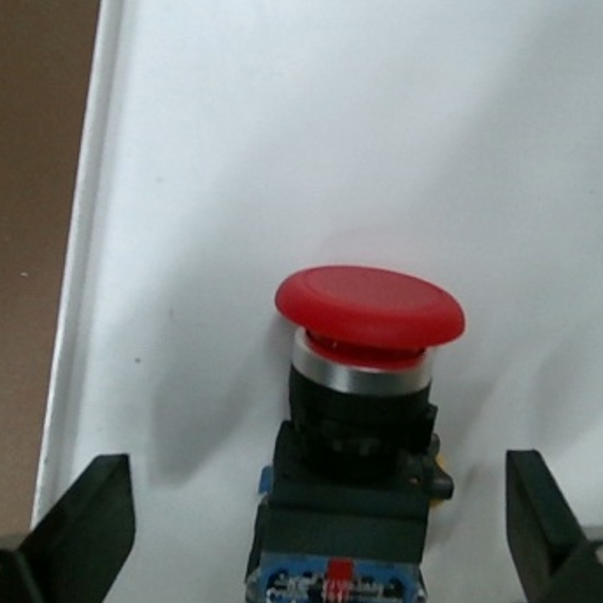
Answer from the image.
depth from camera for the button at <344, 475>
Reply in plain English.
Somewhere near 13.4 centimetres.
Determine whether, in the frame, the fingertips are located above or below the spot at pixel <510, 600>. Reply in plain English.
In the frame, the fingertips are above the spot at pixel <510, 600>.
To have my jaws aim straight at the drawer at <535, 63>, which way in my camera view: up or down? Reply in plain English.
The answer is up.
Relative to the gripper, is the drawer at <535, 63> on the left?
no
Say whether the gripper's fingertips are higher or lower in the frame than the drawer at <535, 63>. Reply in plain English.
In the frame, the gripper's fingertips appear lower than the drawer at <535, 63>.
